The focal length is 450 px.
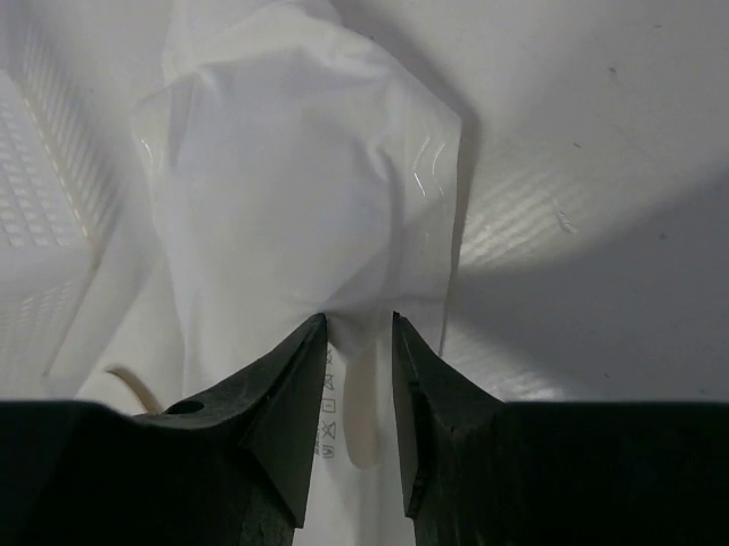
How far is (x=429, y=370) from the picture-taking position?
9.6cm

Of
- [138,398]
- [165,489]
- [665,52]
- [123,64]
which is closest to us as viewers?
[165,489]

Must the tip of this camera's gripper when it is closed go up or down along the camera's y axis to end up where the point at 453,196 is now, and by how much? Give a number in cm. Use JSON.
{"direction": "up", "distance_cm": 4.2}

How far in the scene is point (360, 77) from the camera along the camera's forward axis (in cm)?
15.5

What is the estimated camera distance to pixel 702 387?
0.370 ft

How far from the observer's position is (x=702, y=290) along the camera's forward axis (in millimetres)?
109

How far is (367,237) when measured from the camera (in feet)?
0.530

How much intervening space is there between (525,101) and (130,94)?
0.775 feet

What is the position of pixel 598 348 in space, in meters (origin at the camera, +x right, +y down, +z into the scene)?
(0.064, 0.022, 0.127)

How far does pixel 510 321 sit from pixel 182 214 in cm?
17.1

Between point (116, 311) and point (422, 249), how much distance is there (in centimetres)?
27.6

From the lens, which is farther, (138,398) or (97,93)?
(138,398)

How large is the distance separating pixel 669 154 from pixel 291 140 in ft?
0.418

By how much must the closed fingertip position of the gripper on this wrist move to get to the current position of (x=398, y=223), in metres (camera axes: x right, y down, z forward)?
(0.014, -0.035, 0.008)

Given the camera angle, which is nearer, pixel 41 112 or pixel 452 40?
pixel 452 40

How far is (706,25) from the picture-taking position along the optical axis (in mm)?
99

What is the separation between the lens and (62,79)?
0.314 m

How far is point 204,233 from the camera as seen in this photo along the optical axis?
0.715 feet

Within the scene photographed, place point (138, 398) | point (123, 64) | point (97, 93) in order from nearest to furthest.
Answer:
1. point (123, 64)
2. point (97, 93)
3. point (138, 398)

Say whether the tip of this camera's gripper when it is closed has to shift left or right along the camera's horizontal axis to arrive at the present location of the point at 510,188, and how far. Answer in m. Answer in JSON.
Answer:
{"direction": "right", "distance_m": 0.046}

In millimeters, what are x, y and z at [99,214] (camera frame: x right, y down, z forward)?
(-198, -41, 320)

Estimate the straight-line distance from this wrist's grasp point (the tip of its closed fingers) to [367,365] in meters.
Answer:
0.033

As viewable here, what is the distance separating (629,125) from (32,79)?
0.422 meters

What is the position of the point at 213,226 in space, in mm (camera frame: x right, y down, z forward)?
(-76, -21, 212)

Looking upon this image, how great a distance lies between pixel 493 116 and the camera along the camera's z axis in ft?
0.434
